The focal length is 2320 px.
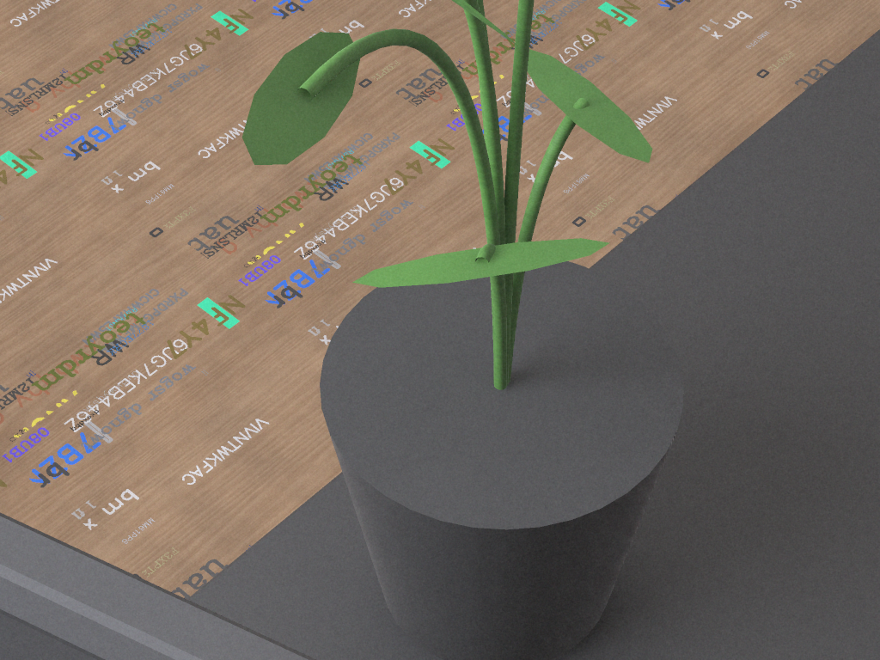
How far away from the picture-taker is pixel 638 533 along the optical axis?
825 millimetres

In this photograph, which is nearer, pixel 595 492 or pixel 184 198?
pixel 595 492

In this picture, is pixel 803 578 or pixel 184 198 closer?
pixel 803 578

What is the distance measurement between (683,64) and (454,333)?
4.475ft

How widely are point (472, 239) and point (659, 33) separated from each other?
309mm

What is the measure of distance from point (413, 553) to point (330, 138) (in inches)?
51.47

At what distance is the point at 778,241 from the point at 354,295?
0.994 meters

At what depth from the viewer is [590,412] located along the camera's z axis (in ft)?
2.385

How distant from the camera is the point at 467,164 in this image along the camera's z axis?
6.532ft

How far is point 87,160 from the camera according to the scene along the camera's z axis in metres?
1.995

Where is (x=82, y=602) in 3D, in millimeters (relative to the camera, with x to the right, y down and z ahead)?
(-43, 33, 281)

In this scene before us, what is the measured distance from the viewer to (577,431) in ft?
2.369

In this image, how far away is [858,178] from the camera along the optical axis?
3.091 feet

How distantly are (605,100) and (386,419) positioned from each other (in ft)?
0.397

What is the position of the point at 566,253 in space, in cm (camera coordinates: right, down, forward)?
(3.6, -2.2, 65.6)

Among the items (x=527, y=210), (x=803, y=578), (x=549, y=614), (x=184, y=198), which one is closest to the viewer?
(x=527, y=210)

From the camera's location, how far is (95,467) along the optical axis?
1774 mm

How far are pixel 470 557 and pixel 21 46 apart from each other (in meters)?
1.465

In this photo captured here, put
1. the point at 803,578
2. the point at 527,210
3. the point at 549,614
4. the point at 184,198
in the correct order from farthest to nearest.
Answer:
the point at 184,198
the point at 803,578
the point at 549,614
the point at 527,210

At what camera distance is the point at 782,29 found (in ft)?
6.907

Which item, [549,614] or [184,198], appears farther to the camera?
[184,198]

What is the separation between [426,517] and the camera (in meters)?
0.702

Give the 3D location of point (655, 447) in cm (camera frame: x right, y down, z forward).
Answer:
(6.7, 3.6, 71.8)
